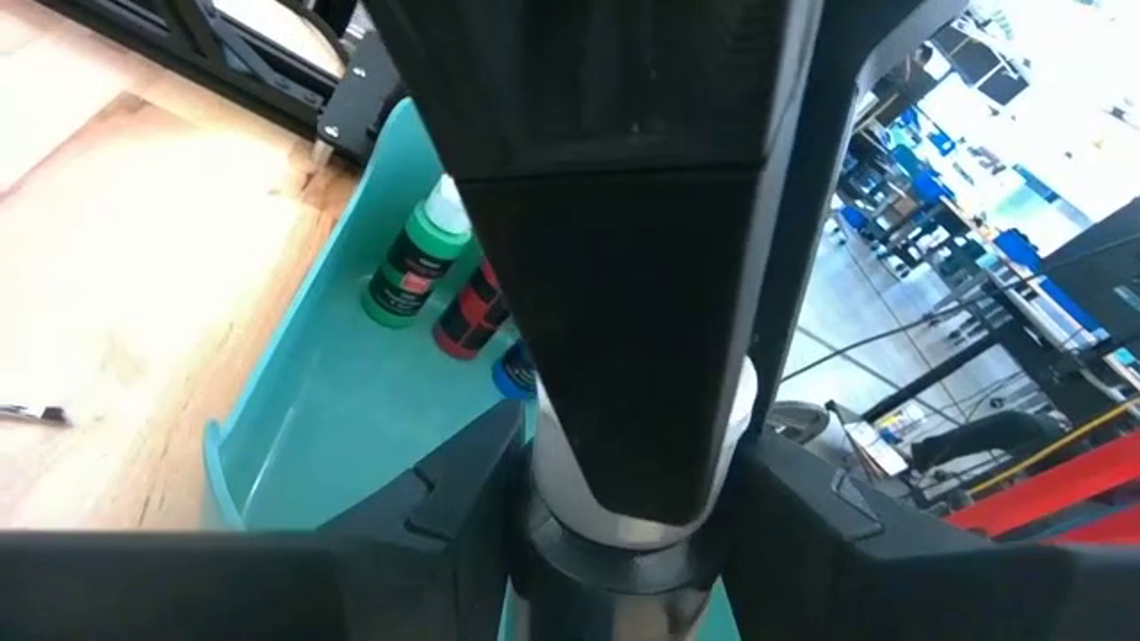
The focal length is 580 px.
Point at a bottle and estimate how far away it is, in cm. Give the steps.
Position in the image: (433, 239)
Edge pixels: (398, 238), (446, 271)
Apparent size = sqrt((446 - 398)^2 + (271 - 238)^2) = 58 px
Real size ≈ 3.2 cm
Depth = focal length * real size / apparent size = 580 * 3.2 / 58 = 32.0 cm
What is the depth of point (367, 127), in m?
0.423
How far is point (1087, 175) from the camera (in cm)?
333.3
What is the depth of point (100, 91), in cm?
32.9
